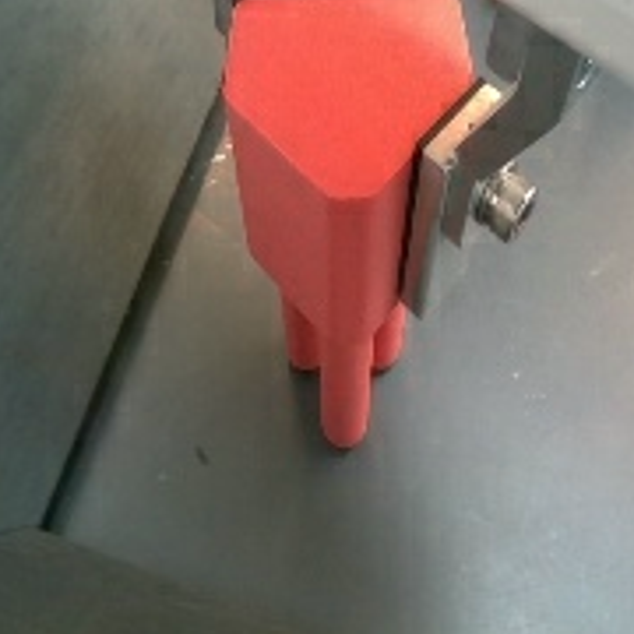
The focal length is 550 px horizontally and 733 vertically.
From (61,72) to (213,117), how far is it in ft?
0.24

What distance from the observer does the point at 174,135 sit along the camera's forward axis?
0.23 meters

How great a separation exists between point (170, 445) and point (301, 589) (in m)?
0.06

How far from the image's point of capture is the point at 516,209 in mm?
110

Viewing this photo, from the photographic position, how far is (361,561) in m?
0.18

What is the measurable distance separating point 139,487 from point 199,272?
6.7cm

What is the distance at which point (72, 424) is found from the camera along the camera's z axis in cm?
18.4

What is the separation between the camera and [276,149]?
0.11m

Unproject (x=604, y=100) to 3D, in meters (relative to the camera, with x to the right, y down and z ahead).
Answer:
(0.140, -0.079, 0.264)

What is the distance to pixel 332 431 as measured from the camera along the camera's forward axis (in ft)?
0.61

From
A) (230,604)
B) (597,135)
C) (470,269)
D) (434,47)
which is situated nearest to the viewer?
(434,47)

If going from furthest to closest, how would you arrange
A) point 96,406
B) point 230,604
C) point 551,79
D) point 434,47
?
point 96,406, point 230,604, point 434,47, point 551,79

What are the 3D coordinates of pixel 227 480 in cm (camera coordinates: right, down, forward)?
(-3.1, 4.2, 18.8)

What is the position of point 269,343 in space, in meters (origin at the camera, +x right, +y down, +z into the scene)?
(-0.018, 0.007, 0.209)

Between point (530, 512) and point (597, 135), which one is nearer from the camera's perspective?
point (530, 512)

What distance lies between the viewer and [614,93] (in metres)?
0.27

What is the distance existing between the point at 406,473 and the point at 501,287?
0.239 feet

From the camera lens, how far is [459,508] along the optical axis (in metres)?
0.19

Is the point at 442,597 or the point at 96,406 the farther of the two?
the point at 96,406

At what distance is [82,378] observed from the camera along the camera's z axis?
189 millimetres

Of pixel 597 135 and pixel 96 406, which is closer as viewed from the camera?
pixel 96 406

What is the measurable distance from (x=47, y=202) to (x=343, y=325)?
116 mm

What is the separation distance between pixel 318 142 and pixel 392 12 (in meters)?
0.04
